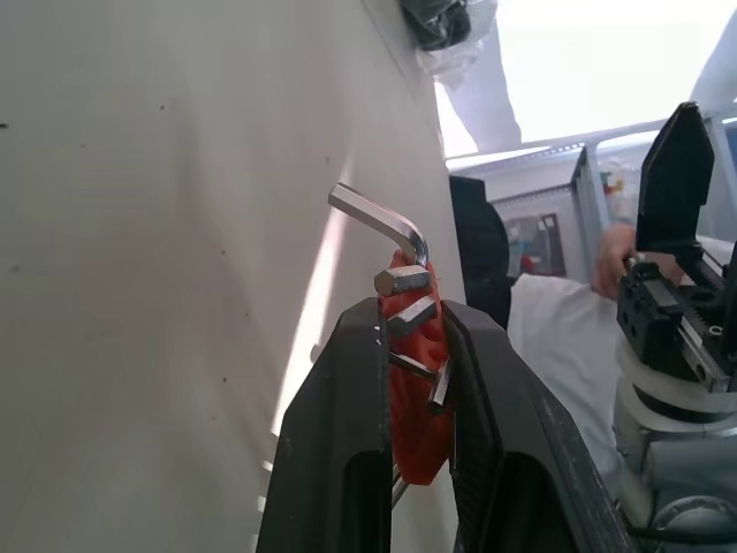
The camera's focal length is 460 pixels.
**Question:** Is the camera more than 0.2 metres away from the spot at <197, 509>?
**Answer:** no

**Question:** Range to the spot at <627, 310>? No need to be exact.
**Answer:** 21 centimetres

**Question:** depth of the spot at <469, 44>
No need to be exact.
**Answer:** 50 centimetres

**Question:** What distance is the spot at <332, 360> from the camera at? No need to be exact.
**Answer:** 7 centimetres

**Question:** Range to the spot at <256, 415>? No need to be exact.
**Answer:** 11 centimetres

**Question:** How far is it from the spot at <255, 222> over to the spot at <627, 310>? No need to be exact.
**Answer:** 18 centimetres

